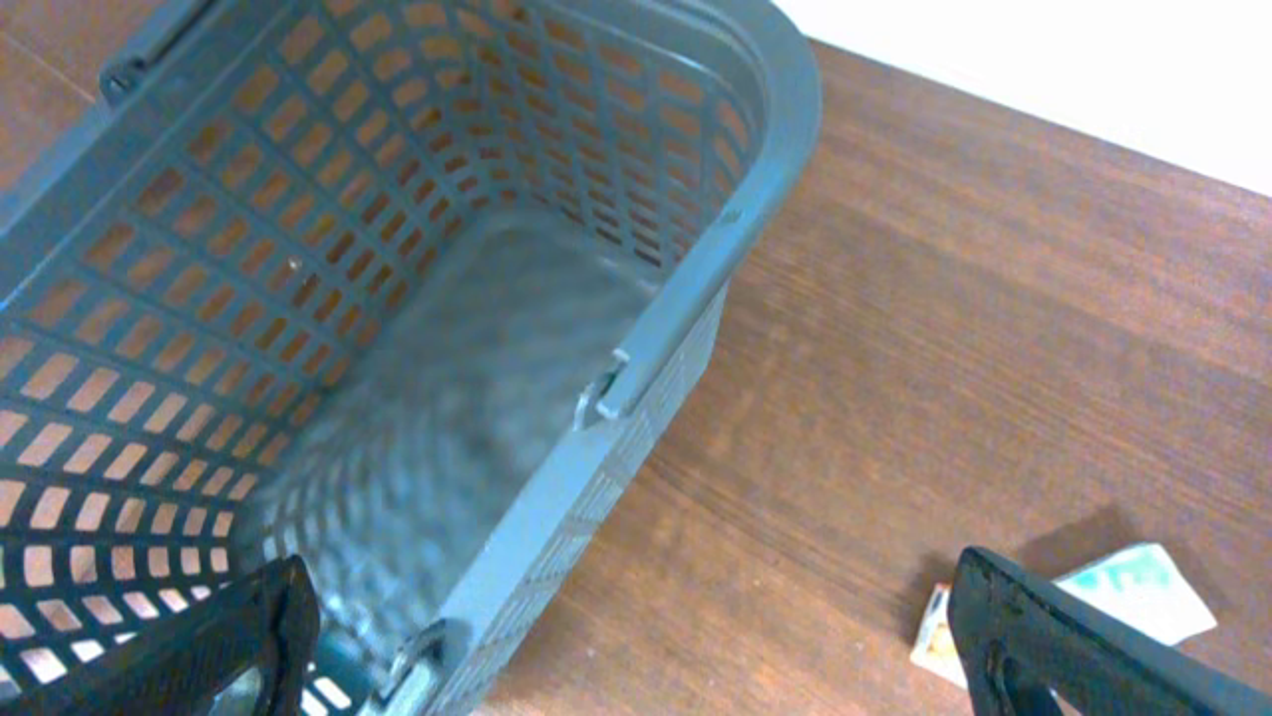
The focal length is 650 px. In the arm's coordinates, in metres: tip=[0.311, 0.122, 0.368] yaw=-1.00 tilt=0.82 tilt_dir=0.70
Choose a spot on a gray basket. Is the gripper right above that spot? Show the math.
Gray basket: at (378, 237)
Spot straight below the gripper: (712, 597)
Gap right in the image: about -0.226 m
Gap up in the image: about 0.240 m
Image right, in the arm's axes = (cos(yaw), sin(yaw)) = (cos(-1.00), sin(-1.00)) = (0.540, -0.841)
Image up, in the arm's axes = (-sin(yaw), cos(yaw)) = (0.841, 0.540)
Move = gap right * image right + gap up * image up = -0.226 * (0.540, -0.841) + 0.240 * (0.841, 0.540) = (0.080, 0.320) m
Goal = tip + move = (0.311, 0.122) + (0.080, 0.320) = (0.391, 0.442) m
Distance to move = sqrt(0.080^2 + 0.320^2) = 0.330 m
Lined up (within 0.02 m)? 0.330 >= 0.02, so no
